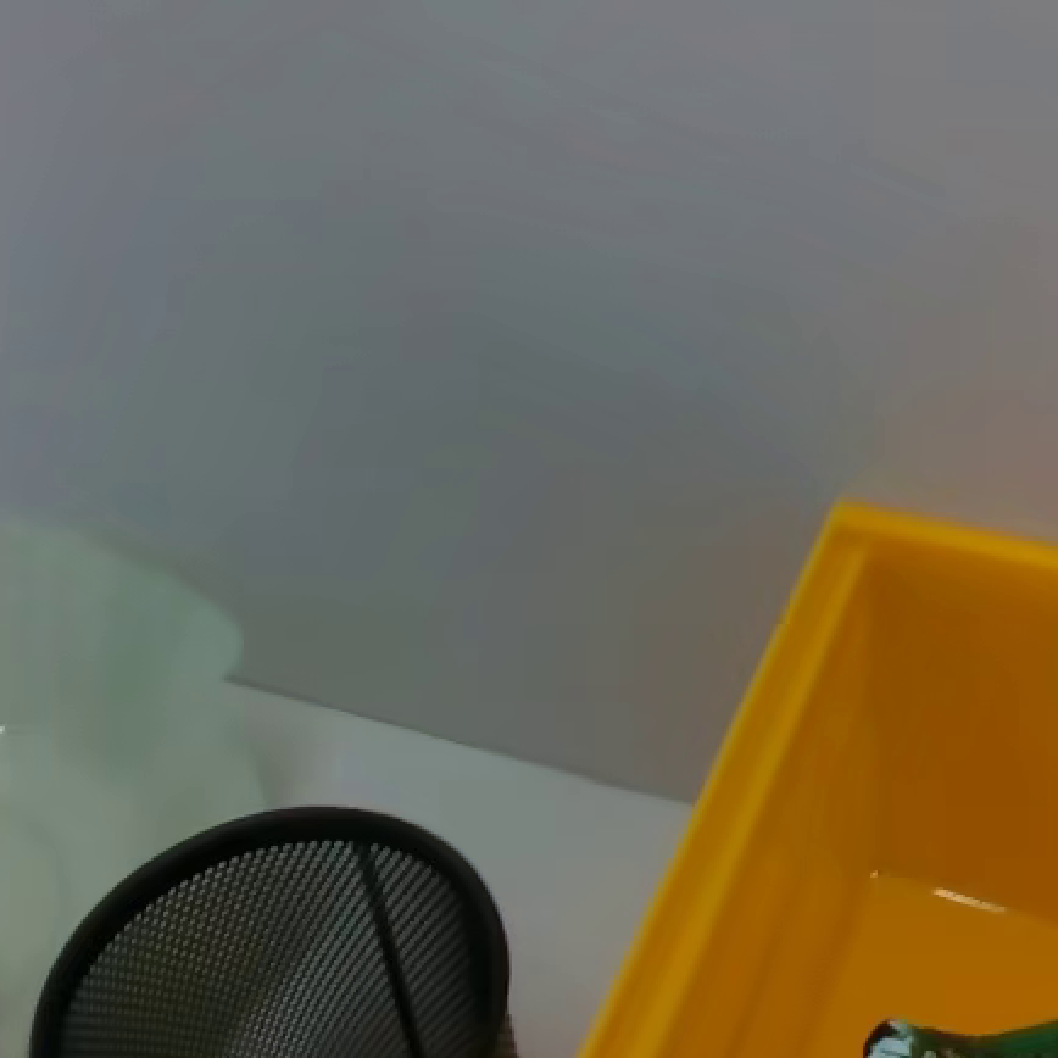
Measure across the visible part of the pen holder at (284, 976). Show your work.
Real size ≈ 8.0 cm
Edges: (45, 988), (508, 988)
Size in the image = 508 - 45 = 463 px
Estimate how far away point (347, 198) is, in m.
0.315
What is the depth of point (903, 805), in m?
0.367
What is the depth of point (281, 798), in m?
0.423
